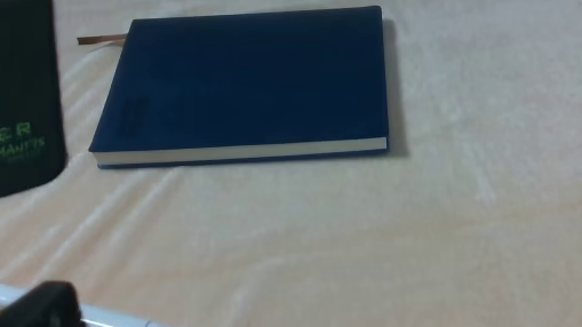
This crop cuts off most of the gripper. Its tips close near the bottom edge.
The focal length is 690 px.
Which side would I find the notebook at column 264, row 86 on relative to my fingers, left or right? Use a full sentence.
The lateral correction needed for the notebook at column 264, row 86 is to the left.
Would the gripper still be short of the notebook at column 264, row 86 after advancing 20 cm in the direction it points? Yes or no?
yes
